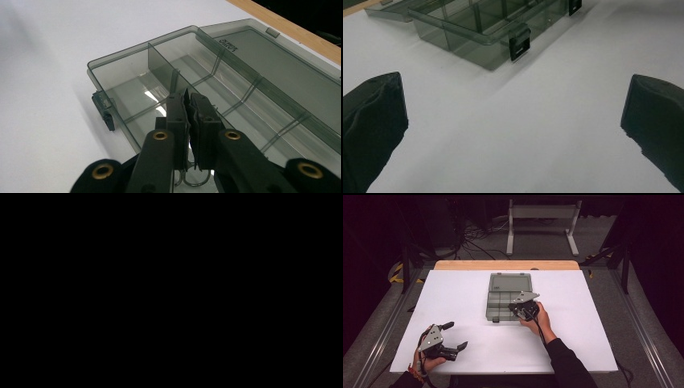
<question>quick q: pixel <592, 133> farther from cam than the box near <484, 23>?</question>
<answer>Nope</answer>
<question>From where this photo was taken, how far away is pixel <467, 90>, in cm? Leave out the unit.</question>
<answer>21.6</answer>
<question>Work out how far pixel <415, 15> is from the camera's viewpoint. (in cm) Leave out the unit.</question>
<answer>25.7</answer>
